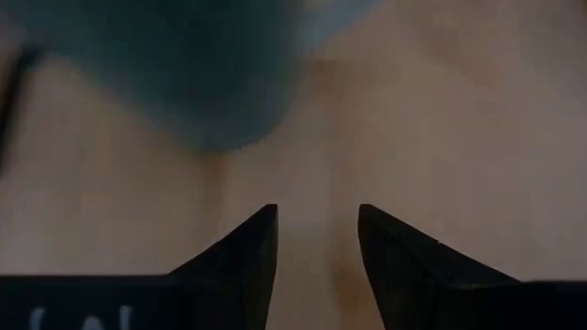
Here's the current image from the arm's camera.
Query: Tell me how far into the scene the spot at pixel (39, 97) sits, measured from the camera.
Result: About 14.8 cm from the camera.
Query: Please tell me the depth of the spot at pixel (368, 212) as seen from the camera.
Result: The depth is 9.8 cm.
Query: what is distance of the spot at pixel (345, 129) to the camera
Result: 14.6 cm from the camera.
